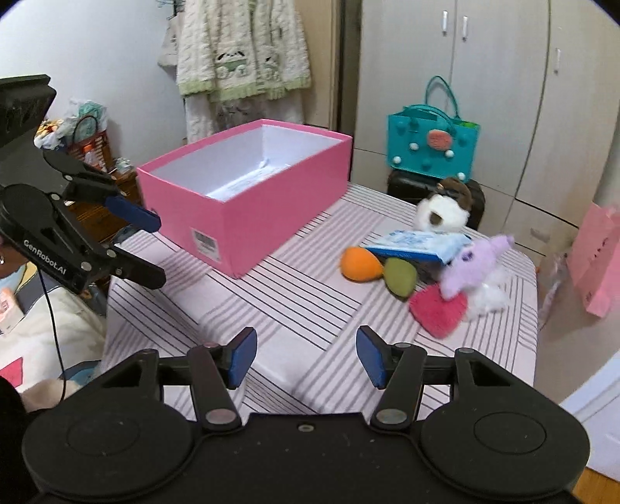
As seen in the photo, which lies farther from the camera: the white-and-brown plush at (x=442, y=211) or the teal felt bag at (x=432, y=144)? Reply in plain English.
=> Depth comparison of the white-and-brown plush at (x=442, y=211) and the teal felt bag at (x=432, y=144): the farther is the teal felt bag.
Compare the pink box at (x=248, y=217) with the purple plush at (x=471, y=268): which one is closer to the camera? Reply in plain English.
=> Between the pink box at (x=248, y=217) and the purple plush at (x=471, y=268), the lens is nearest to the purple plush.
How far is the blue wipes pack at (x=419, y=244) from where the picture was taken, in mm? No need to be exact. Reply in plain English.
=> The photo places the blue wipes pack at (x=419, y=244) at a depth of 321 mm.
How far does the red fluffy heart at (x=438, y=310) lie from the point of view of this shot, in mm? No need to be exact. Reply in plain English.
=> The distance from the camera to the red fluffy heart at (x=438, y=310) comes out to 277 mm.
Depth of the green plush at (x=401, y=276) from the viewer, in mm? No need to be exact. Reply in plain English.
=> In camera coordinates, the green plush at (x=401, y=276) has a depth of 320 mm.
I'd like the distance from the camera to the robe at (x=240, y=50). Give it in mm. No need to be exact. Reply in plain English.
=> The robe at (x=240, y=50) has a depth from the camera of 810 mm.
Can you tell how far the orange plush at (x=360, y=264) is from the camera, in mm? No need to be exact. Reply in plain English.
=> The camera sees the orange plush at (x=360, y=264) at a depth of 334 mm.
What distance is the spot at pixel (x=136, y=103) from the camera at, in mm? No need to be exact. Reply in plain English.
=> The z-distance from the camera to the spot at pixel (x=136, y=103) is 1136 mm.
